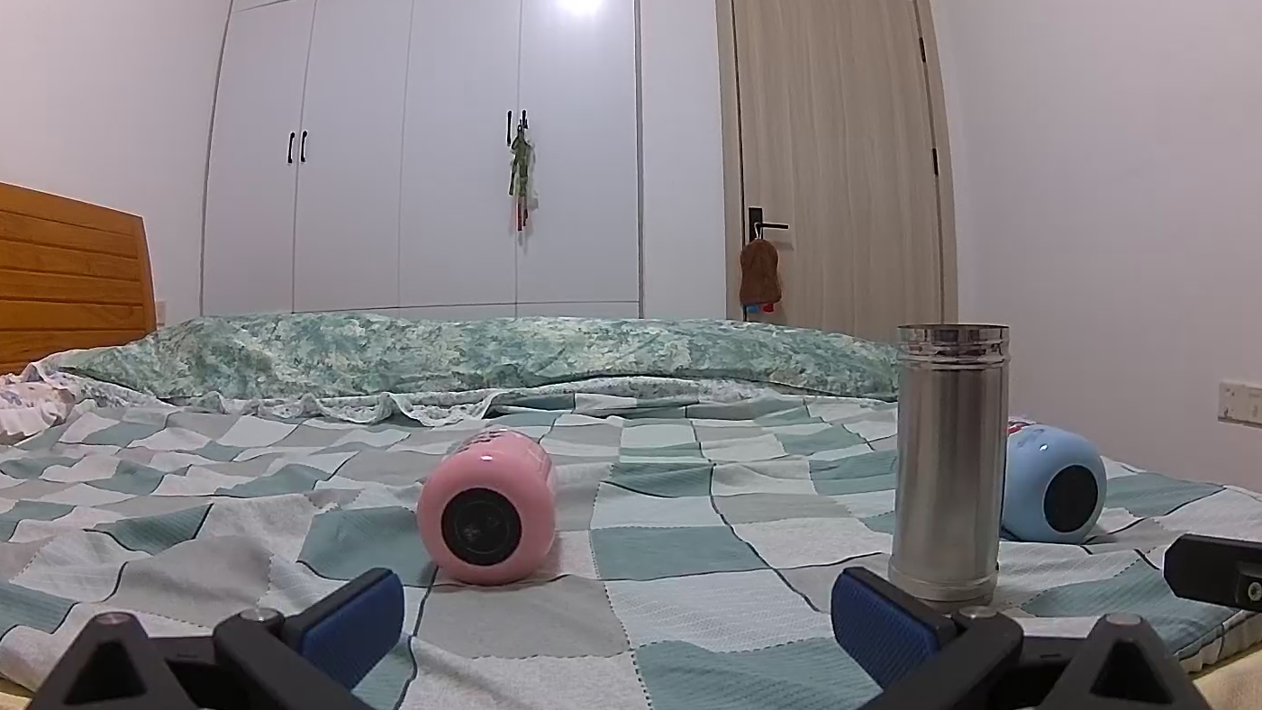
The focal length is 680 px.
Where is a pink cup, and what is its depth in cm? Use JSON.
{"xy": [490, 514], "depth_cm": 36.2}
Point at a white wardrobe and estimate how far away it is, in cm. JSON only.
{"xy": [425, 104], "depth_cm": 220.0}
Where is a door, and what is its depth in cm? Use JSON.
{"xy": [839, 150], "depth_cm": 226.8}
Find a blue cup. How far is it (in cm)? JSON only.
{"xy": [1056, 492], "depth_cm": 36.5}
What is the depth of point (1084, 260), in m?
1.614
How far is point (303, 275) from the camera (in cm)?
225.0
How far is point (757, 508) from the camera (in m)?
0.521
